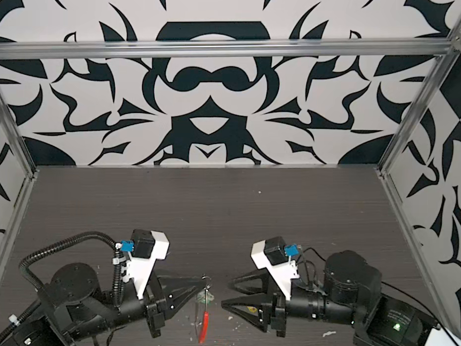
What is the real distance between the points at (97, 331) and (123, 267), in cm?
9.8
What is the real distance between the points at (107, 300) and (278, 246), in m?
0.251
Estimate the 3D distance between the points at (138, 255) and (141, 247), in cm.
1.4
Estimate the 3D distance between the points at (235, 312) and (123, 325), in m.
0.177
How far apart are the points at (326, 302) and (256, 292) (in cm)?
12.1
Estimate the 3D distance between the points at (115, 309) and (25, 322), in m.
0.124
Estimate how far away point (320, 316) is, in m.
0.553
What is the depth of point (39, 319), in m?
0.513
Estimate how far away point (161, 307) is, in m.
0.509
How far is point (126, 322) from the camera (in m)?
0.528
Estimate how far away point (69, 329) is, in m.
0.473
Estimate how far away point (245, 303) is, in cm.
56.9
